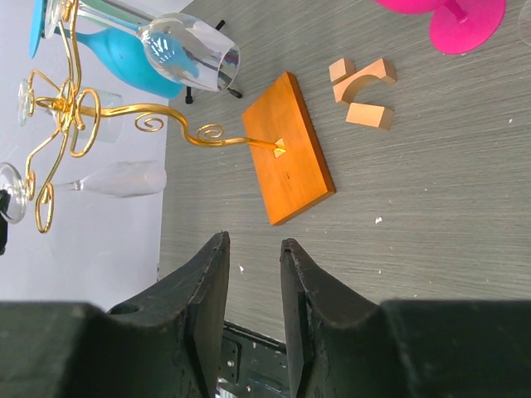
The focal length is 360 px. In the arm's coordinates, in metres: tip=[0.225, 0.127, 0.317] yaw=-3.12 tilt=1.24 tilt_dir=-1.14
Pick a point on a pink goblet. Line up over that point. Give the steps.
Pink goblet: pixel (467, 20)
Where the gripper would land: (496, 252)
Offset right in the image ≈ 0.000 m
Offset up in the image ≈ 0.244 m
Image right, in the arm's axes = (cos(yaw), sin(yaw)) = (cos(-3.12), sin(-3.12)) = (-1.000, -0.022)
Image up, in the arm's axes = (-sin(yaw), cos(yaw)) = (0.022, -1.000)
Move = offset right × image right + offset up × image up = 0.000 × (-1.000, -0.022) + 0.244 × (0.022, -1.000) = (0.005, -0.244) m
Goal = tip + move = (0.225, 0.127) + (0.005, -0.244) = (0.230, -0.117) m
Length of the move = √(0.005² + (-0.244)²) = 0.244 m
Lined up to begin with (within 0.02 m)? 0.244 ≥ 0.02, so no
